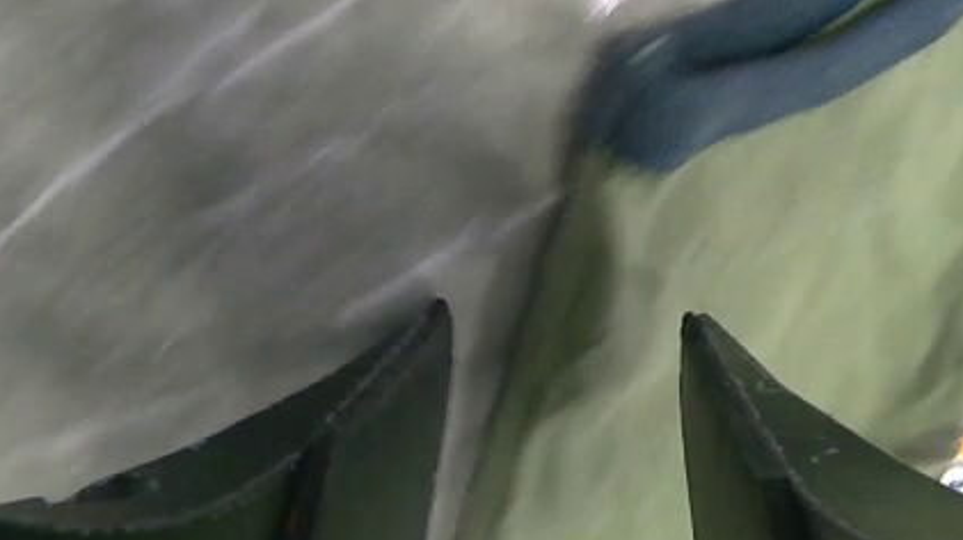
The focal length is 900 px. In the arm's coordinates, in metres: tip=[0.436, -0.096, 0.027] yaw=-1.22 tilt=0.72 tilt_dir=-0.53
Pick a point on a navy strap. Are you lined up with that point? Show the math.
Navy strap: pixel (735, 67)
Going straight down, the gripper lands at: (529, 300)
Error right in the picture ≈ 0.038 m
Error up in the picture ≈ 0.038 m
Picture right, in the arm's axes = (cos(yaw), sin(yaw)) = (cos(-1.22), sin(-1.22)) = (0.344, -0.939)
Picture up, in the arm's axes = (-sin(yaw), cos(yaw)) = (0.939, 0.344)
Move = error right × picture right + error up × picture up = 0.038 × (0.344, -0.939) + 0.038 × (0.939, 0.344) = (0.049, -0.023) m
Target = tip + move = (0.436, -0.096) + (0.049, -0.023) = (0.485, -0.119) m
Length of the move = √(0.049² + (-0.023)²) = 0.054 m
Lined up (within 0.02 m)? 0.054 ≥ 0.02, so no
